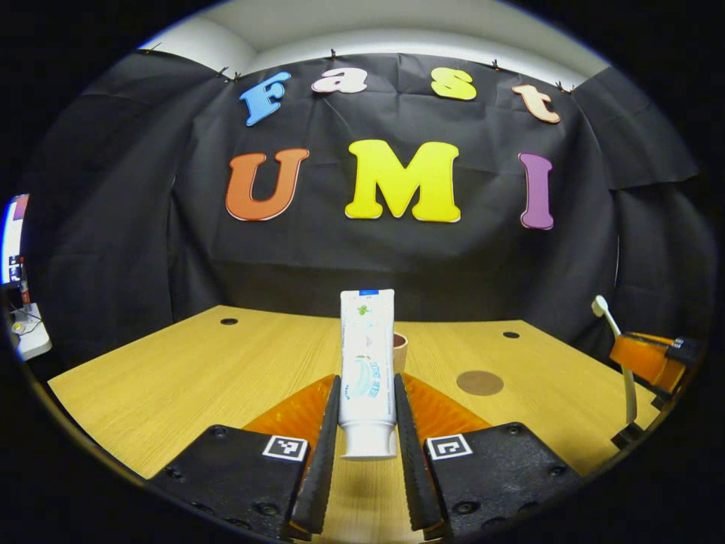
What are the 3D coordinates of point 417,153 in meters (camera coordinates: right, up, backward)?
(0.166, 0.415, -0.650)

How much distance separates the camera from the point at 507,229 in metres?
0.637

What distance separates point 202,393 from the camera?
27.0 centimetres

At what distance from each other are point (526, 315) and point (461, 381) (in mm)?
484

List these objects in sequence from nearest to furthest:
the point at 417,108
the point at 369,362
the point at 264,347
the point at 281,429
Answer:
the point at 281,429 → the point at 369,362 → the point at 264,347 → the point at 417,108

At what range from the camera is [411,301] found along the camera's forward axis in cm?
69.3

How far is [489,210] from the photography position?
639 millimetres

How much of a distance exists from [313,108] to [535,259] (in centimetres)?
97.2

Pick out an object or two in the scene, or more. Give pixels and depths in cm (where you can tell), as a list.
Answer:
- wooden desktop [191,370]: 32.1 cm
- bright screen [10,242]

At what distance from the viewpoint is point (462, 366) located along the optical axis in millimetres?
430

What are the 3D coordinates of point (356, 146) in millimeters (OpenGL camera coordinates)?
(-20, 447, -668)

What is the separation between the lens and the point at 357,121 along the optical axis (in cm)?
66.7

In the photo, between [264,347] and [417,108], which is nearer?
[264,347]

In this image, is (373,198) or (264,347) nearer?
(264,347)

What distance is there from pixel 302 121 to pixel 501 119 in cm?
73.4

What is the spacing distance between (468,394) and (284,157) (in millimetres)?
871

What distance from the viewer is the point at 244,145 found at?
2.222 feet

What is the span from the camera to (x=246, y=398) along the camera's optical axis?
287mm
